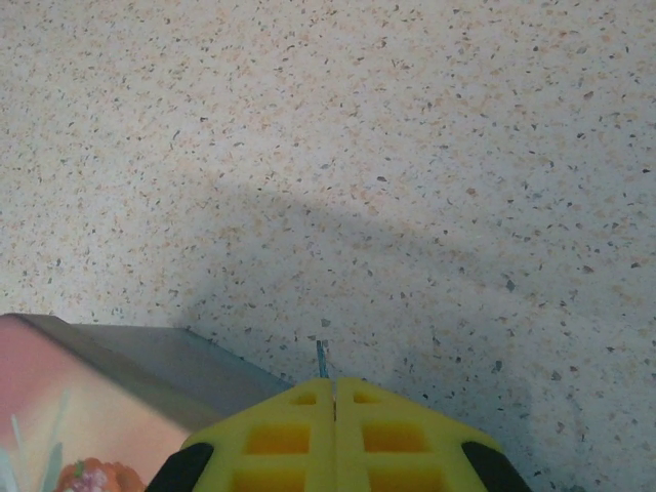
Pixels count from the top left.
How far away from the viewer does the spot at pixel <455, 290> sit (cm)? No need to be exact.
16
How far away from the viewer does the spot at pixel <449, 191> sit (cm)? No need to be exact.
17
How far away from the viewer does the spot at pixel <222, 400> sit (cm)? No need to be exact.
14
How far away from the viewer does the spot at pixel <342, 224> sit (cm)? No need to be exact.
19
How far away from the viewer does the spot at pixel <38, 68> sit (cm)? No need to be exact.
28
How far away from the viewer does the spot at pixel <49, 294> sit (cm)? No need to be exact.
23
